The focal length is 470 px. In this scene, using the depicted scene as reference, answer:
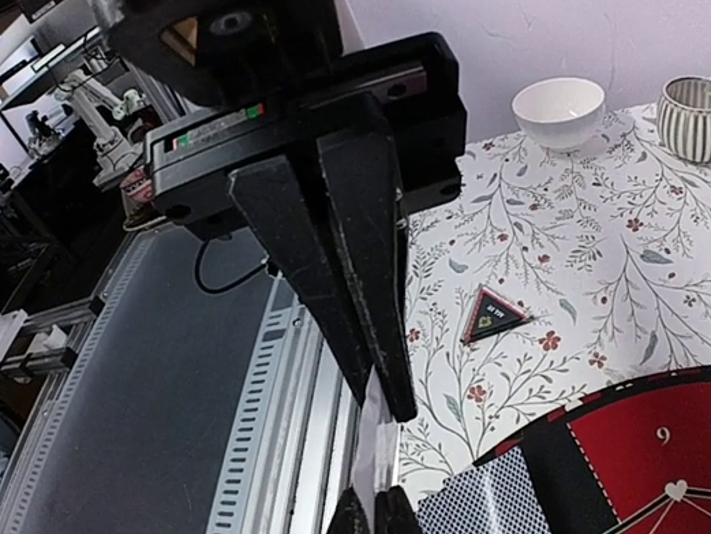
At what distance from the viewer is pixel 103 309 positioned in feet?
2.382

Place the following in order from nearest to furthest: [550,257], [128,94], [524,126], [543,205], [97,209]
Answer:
[550,257] < [543,205] < [524,126] < [128,94] < [97,209]

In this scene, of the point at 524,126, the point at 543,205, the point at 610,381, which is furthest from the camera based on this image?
the point at 524,126

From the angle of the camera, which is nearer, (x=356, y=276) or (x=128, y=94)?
(x=356, y=276)

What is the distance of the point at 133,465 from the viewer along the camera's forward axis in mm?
450

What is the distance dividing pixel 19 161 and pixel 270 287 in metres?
3.641

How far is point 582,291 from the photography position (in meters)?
0.387

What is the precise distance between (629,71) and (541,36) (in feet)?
0.495

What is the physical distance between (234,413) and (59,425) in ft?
1.085

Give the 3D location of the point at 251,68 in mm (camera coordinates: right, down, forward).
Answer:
(-31, -59, 129)

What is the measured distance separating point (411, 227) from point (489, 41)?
0.971ft

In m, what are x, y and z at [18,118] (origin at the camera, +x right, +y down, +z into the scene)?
(-2.691, -1.177, 2.908)

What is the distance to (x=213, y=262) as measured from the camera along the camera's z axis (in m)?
0.669

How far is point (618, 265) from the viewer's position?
38.7 centimetres

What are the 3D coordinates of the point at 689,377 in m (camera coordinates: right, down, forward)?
(0.255, 0.085, 0.285)

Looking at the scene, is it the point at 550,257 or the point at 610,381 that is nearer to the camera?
the point at 610,381

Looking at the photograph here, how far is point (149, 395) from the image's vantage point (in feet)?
1.706

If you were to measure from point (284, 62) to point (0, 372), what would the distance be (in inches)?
37.45

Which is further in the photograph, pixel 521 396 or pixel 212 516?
pixel 212 516

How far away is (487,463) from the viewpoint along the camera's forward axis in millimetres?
286

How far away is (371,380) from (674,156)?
52.1 cm

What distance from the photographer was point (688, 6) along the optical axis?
473mm

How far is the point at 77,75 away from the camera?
95.7 cm
